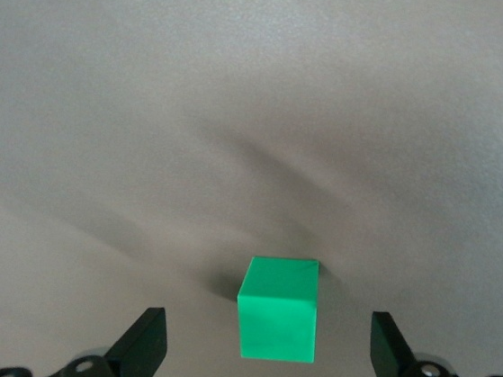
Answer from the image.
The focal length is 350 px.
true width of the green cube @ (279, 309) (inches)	1.3
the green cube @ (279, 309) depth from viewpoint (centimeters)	14.0
